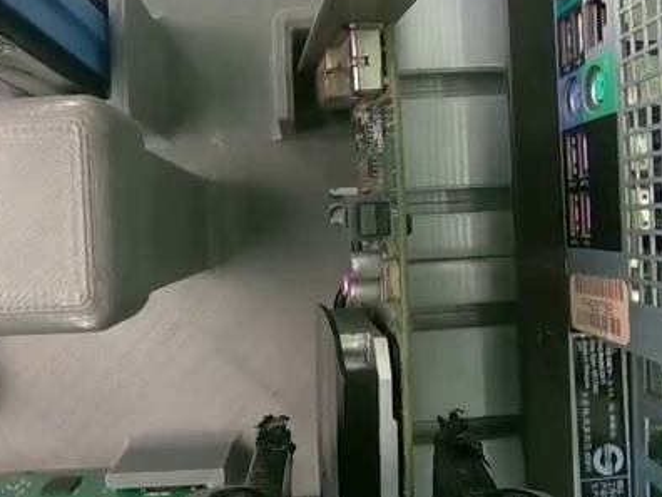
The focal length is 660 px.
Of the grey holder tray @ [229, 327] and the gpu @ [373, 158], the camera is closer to the gpu.
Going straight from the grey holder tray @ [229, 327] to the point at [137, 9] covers 10 cm.
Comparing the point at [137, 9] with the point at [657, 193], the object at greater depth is the point at [137, 9].
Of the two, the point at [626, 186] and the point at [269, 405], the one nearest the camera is the point at [626, 186].
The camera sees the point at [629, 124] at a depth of 17 cm.
